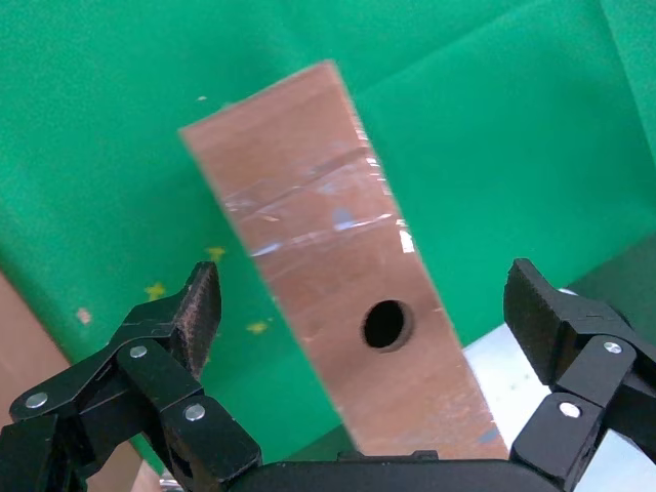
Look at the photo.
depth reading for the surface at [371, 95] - 37.5 centimeters
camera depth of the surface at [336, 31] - 35.9 centimeters
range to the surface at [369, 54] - 36.8 centimeters
